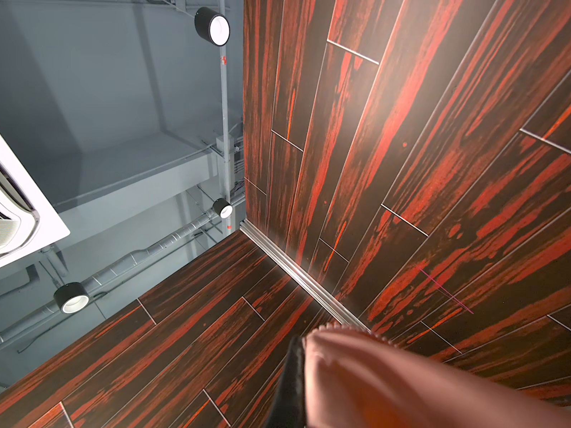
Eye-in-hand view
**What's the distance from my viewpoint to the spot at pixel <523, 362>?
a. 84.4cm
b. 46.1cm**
b

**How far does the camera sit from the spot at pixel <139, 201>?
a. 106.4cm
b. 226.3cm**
b

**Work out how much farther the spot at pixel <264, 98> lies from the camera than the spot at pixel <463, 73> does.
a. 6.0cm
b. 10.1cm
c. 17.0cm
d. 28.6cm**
d

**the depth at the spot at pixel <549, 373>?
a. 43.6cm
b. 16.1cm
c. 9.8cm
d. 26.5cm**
a

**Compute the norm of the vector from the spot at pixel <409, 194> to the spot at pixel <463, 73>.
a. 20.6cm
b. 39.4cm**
a

